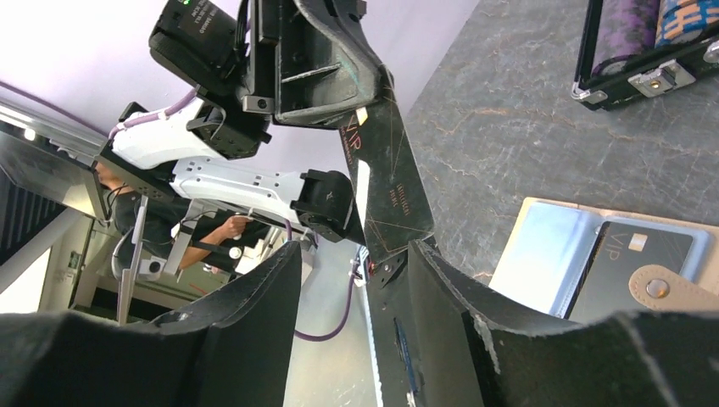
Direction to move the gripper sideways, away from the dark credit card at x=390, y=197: left.
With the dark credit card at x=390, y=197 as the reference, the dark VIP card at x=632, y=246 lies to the right in the picture.
